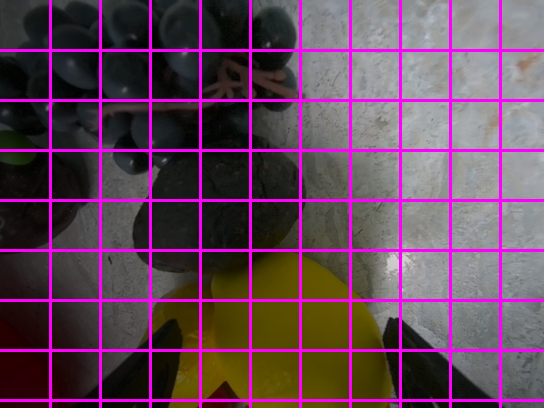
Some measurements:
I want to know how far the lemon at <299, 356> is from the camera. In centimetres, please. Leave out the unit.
8.1

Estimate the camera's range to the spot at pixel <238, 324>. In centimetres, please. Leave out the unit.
9.2

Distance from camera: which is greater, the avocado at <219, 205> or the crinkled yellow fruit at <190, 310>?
crinkled yellow fruit

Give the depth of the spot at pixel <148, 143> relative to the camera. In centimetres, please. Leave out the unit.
8.6

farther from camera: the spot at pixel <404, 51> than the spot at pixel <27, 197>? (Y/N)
N

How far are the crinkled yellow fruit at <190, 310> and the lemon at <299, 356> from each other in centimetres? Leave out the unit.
6.5

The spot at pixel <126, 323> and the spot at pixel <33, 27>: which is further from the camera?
spot at pixel <126, 323>

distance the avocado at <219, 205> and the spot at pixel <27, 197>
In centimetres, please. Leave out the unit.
11.8

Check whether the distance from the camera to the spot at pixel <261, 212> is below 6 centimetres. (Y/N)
N

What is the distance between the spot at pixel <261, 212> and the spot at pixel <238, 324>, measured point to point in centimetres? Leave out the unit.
4.4

